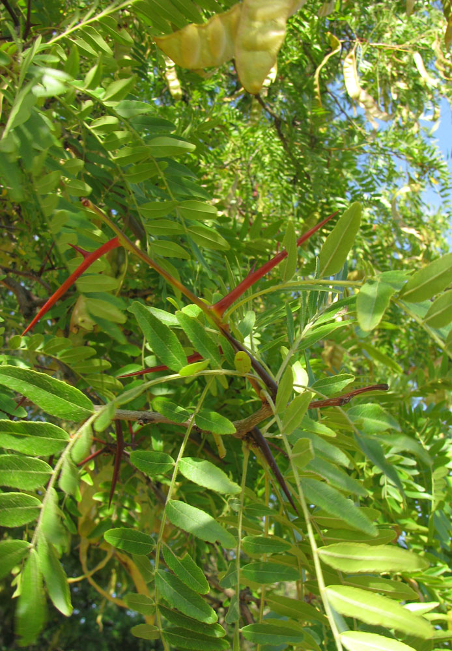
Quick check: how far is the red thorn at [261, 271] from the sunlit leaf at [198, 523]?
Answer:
Around 8.4 centimetres.
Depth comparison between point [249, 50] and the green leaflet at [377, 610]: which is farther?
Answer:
Point [249, 50] is the farther one.
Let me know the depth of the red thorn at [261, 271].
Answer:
26.3 centimetres.
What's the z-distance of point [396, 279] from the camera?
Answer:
I'd estimate 24.1 centimetres.
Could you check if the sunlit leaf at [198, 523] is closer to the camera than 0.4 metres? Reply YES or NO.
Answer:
YES
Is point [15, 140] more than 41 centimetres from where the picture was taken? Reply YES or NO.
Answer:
NO
